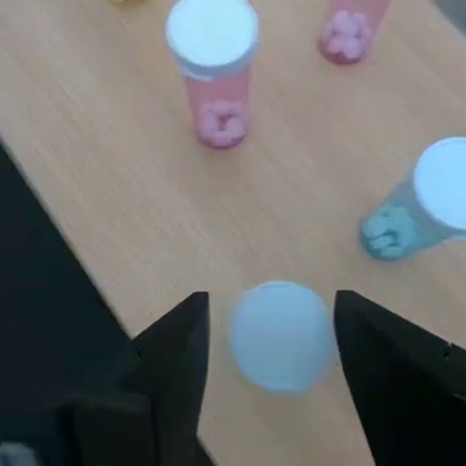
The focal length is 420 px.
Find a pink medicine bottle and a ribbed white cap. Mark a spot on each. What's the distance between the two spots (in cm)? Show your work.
Pink medicine bottle: at (348, 39), depth ≈ 17.7 cm
Ribbed white cap: at (210, 25), depth ≈ 12.0 cm
Gap in the image plane ≈ 6.1 cm
Depth gap = 17.7 − 12.0 = 5.7 cm
Straight-line distance = √(gap in the image plane² + depth gap²) = √(6.1² + 5.7²) = 8.3 cm
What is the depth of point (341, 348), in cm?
10.1
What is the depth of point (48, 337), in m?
0.17
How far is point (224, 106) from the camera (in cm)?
14.8
